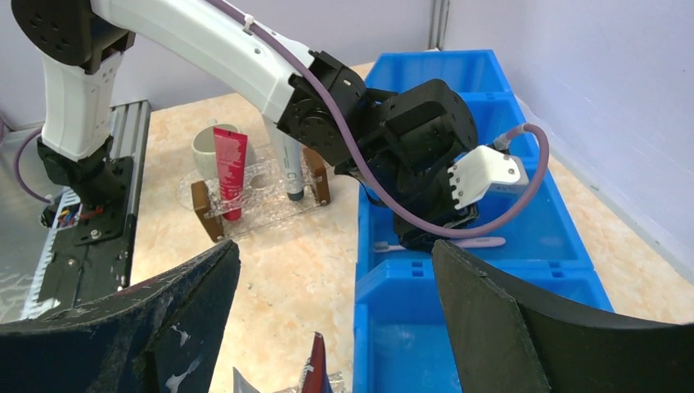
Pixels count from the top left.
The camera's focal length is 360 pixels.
Question: How far away along the pointing direction is the toothbrush at [488, 245] from the gripper fingertips in millimeters?
Answer: 184

Question: Would lining up on the red tube at [230, 141] mean heading right? Reply YES or NO.
Answer: NO

Question: How far in front of the tool tip does the red tube at [230, 141] sit along the tool axis, ignoring sideways offset in millimeters?
Answer: 270

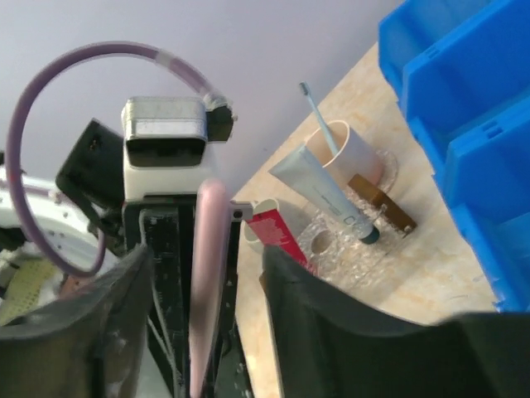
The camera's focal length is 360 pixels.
Question: How far away along the pointing direction is the grey-white tube at [298, 170] from the gripper fingertips in millimeters?
Answer: 197

Question: Would lining up on the grey-white tube at [298, 170] mean heading right? Reply YES or NO.
Answer: YES

Question: How far in front of the tool tip does the toothbrush at [303, 84] sit along the tool axis, ignoring sideways offset in millimeters?
Answer: 386

